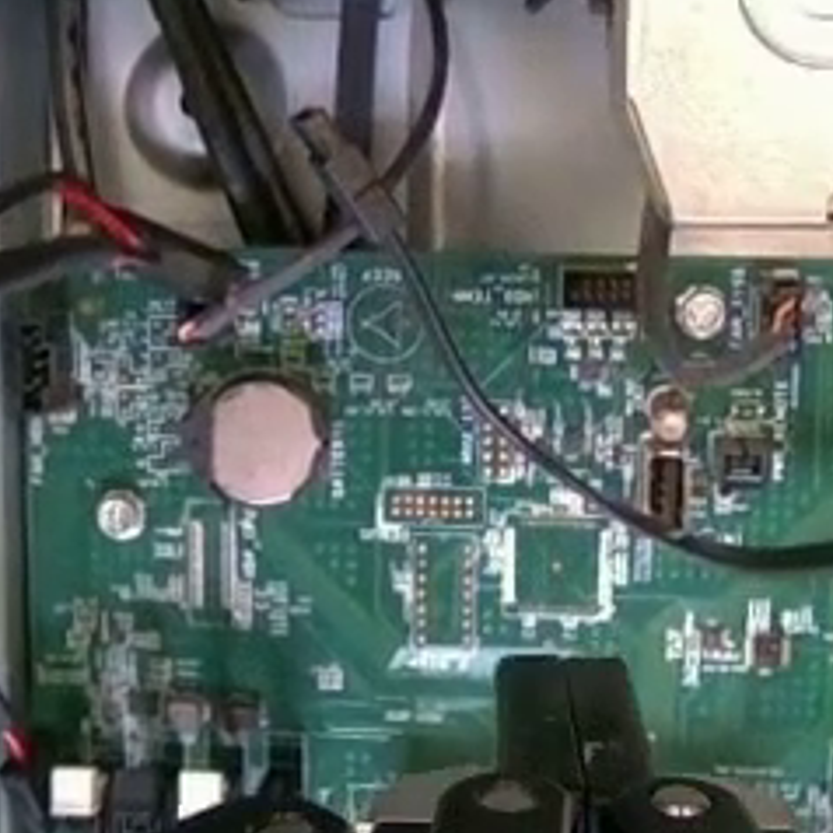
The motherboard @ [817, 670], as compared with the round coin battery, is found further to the right in the image.
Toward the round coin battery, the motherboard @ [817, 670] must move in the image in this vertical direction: up.
